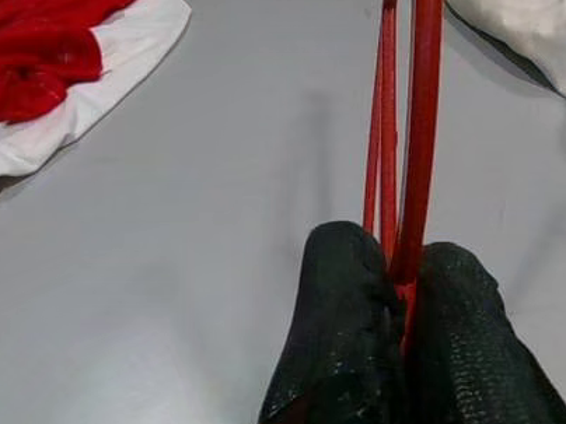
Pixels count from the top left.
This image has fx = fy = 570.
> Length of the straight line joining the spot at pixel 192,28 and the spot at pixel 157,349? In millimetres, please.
~383 millimetres.
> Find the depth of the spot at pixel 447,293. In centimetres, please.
~7.3 centimetres.
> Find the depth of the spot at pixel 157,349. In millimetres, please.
~216 millimetres.
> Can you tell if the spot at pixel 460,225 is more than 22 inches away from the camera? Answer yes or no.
No.
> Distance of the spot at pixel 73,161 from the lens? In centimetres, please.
~35.0 centimetres.
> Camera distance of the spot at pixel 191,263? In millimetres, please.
~253 millimetres.
